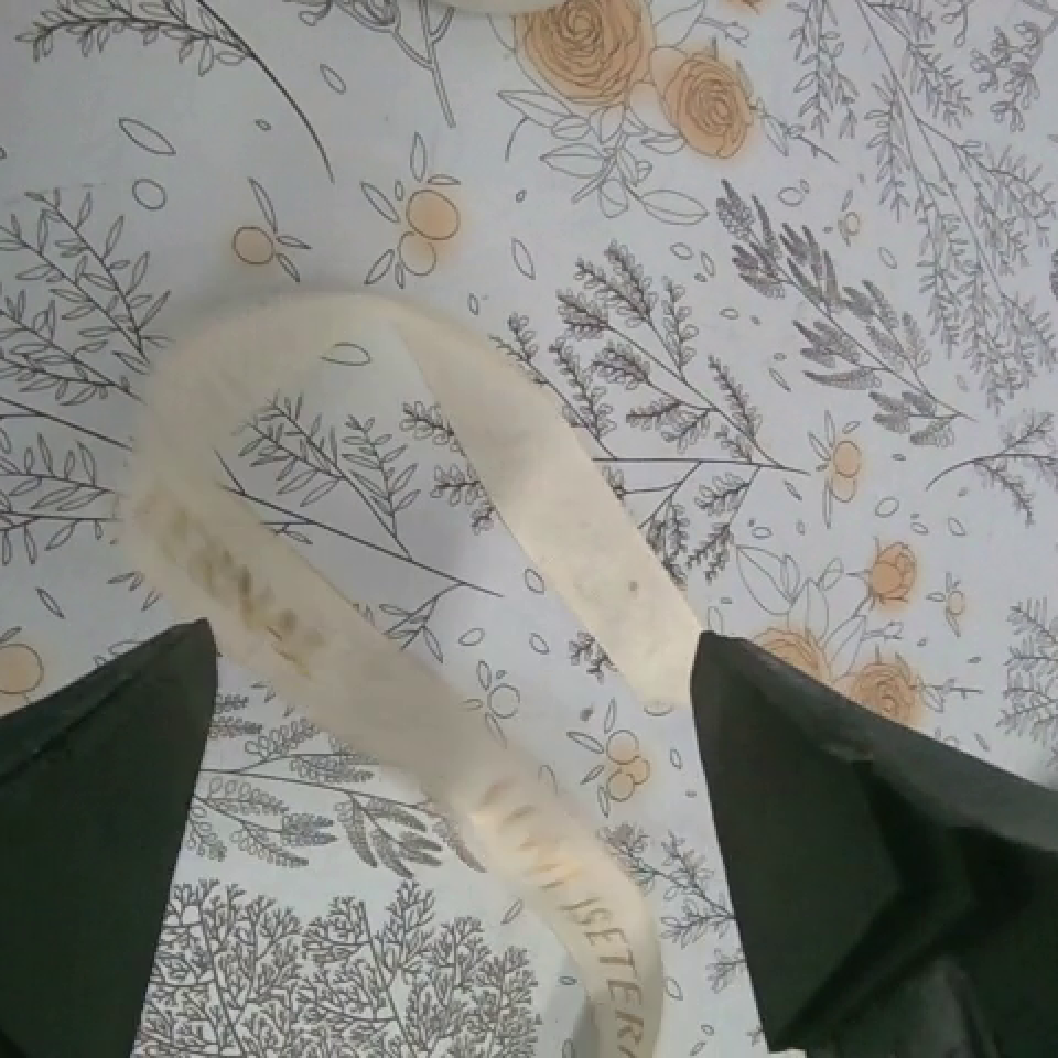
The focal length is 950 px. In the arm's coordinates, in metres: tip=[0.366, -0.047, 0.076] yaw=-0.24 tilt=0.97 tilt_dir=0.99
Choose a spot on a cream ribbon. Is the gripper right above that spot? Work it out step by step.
Cream ribbon: at (223, 567)
Spot straight below the gripper: (332, 628)
Error right in the image: about -0.024 m
Error up in the image: about 0.014 m
Image right, in the arm's axes = (cos(yaw), sin(yaw)) = (cos(-0.24), sin(-0.24)) = (0.971, -0.238)
Image up, in the arm's axes = (-sin(yaw), cos(yaw)) = (0.238, 0.971)
Move = error right * image right + error up * image up = -0.024 * (0.971, -0.238) + 0.014 * (0.238, 0.971) = (-0.020, 0.019) m
New position = tip + move = (0.366, -0.047) + (-0.020, 0.019) = (0.346, -0.028) m
Length of the move = sqrt((-0.020)^2 + 0.019^2) = 0.028 m
Lined up (within 0.02 m)? 0.028 >= 0.02, so no
